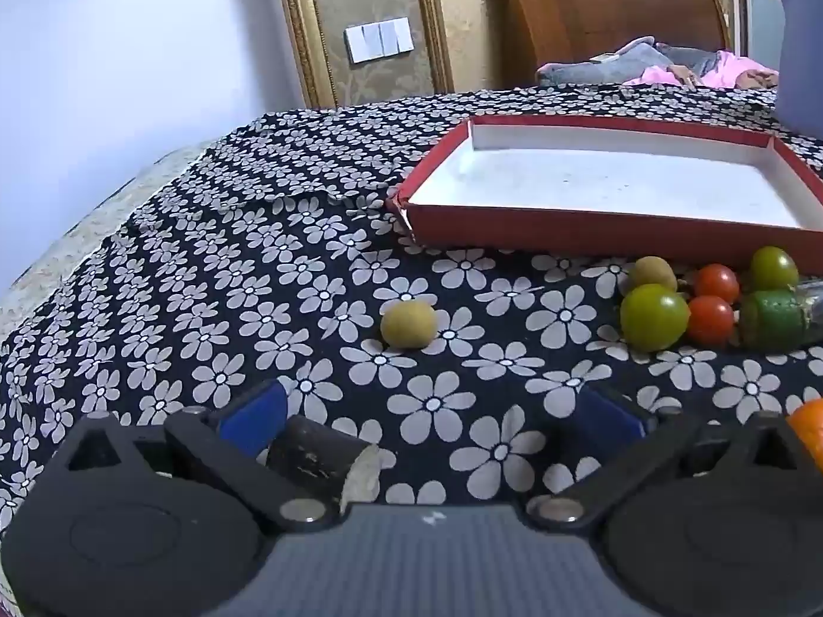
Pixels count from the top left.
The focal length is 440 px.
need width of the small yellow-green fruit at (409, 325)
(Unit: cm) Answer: Something like 2.9 centimeters.
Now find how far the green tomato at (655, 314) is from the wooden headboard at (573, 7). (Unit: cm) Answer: roughly 141.3 centimeters
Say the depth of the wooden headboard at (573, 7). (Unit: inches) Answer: The wooden headboard at (573, 7) sits about 47.7 inches away.
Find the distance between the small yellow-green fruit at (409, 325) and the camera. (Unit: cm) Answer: Close to 22.1 centimeters.
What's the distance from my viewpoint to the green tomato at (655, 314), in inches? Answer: Its depth is about 7.4 inches.
